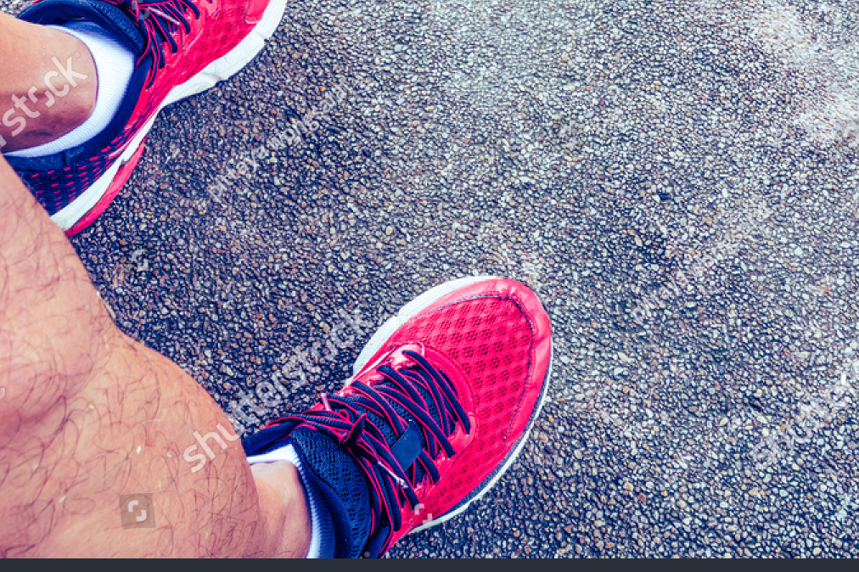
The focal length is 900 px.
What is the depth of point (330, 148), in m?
0.65
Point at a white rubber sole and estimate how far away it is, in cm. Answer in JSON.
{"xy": [187, 91], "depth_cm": 64.0}
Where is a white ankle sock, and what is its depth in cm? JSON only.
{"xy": [105, 87], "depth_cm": 56.4}
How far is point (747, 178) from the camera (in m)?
0.66
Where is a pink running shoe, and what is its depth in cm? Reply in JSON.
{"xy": [170, 42], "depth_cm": 60.3}
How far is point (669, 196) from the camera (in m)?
0.65
